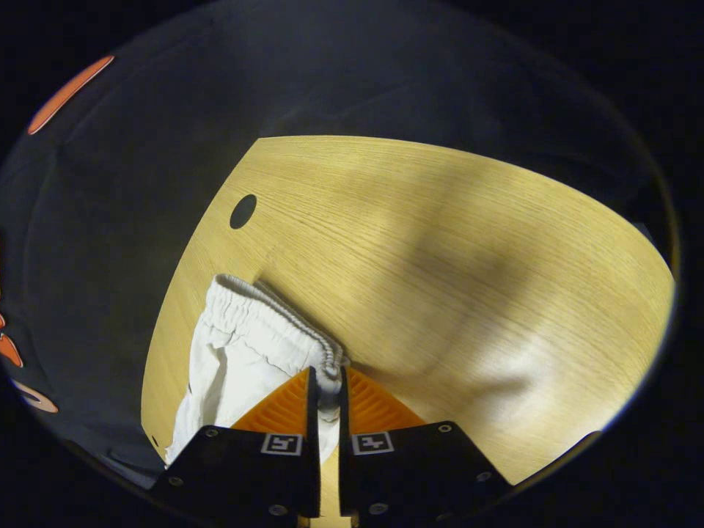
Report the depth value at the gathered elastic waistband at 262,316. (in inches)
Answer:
6.5 inches
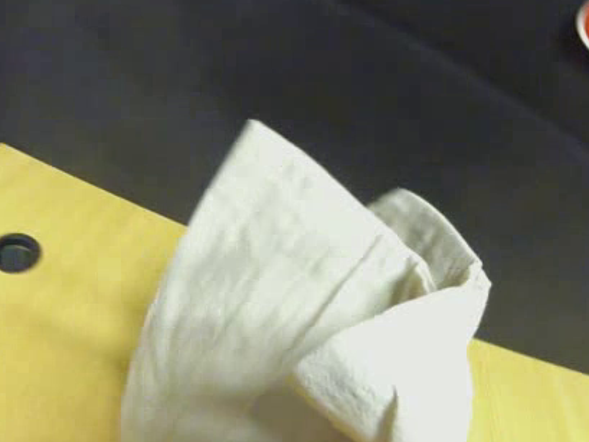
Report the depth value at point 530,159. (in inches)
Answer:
11.5 inches
